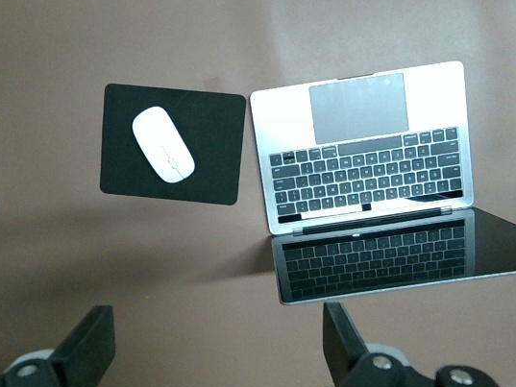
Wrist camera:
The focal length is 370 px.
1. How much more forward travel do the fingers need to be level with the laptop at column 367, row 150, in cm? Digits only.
37.9
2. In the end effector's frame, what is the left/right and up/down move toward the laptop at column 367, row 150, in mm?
right: 189 and up: 62
